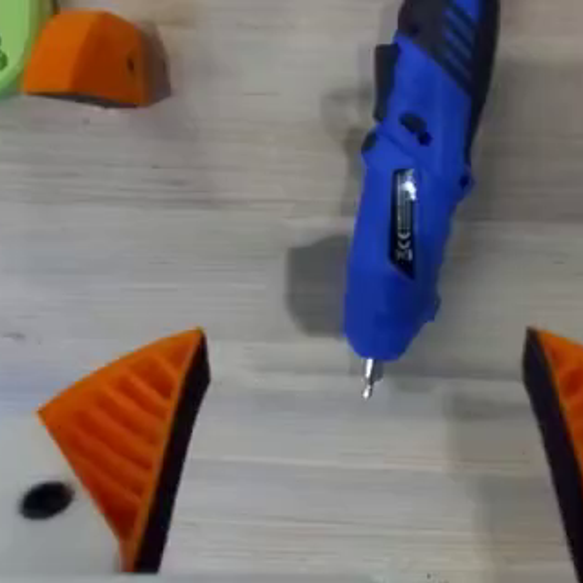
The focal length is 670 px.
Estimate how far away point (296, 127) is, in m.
0.346
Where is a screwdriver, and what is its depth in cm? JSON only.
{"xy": [433, 65], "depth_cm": 30.0}
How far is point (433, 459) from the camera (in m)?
0.389
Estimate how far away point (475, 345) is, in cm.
37.2
